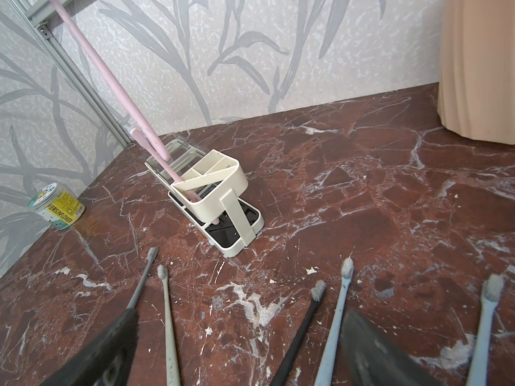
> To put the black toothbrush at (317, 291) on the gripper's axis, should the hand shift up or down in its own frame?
Down.
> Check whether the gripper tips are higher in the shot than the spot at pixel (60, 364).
Yes.
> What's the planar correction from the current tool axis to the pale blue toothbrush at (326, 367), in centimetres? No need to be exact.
Right by 8 cm; down by 13 cm.
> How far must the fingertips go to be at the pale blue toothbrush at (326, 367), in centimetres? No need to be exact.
16 cm.
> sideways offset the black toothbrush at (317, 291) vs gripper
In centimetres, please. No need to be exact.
Right by 8 cm.
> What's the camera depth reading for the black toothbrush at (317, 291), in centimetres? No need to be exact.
24 cm.
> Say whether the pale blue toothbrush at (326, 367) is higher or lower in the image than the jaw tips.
Lower.
